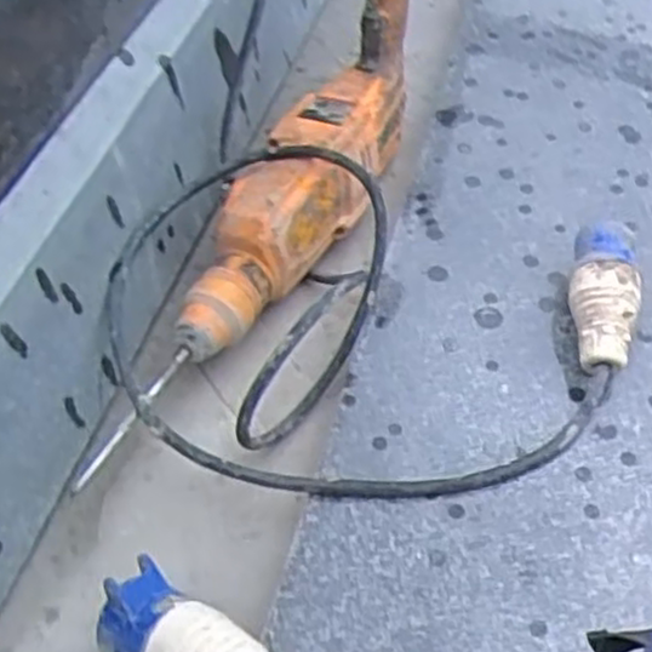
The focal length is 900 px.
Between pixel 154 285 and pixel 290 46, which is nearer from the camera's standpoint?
pixel 154 285

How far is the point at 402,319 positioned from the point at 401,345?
2.3cm

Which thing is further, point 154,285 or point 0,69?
point 154,285

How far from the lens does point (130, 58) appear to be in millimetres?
642

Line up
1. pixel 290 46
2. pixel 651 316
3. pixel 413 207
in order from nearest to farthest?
pixel 651 316 → pixel 413 207 → pixel 290 46

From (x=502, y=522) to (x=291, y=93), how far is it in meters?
0.493

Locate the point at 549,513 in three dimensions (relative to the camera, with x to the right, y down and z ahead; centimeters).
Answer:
(13.4, 11.2, 54.0)

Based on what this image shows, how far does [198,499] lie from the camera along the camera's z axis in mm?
588

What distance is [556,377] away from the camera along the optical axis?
0.605 m

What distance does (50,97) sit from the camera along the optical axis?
565mm

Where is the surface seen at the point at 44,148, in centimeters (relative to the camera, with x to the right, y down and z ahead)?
(-17.5, -11.0, 56.3)

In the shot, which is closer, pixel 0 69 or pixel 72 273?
pixel 0 69

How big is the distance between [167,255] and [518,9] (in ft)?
1.524

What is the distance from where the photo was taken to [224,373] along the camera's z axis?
0.651m

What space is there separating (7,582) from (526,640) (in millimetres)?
296

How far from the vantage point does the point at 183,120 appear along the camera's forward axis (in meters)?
0.687

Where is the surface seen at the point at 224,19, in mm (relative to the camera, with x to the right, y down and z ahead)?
(-85, -257, 754)

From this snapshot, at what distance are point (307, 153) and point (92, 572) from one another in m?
0.326

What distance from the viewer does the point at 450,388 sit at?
0.599m

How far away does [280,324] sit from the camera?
0.678 metres

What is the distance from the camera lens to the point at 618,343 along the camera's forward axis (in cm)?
58.8

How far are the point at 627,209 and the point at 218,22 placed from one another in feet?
1.212

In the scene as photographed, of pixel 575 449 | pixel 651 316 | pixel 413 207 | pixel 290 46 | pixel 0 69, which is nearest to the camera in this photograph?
pixel 0 69
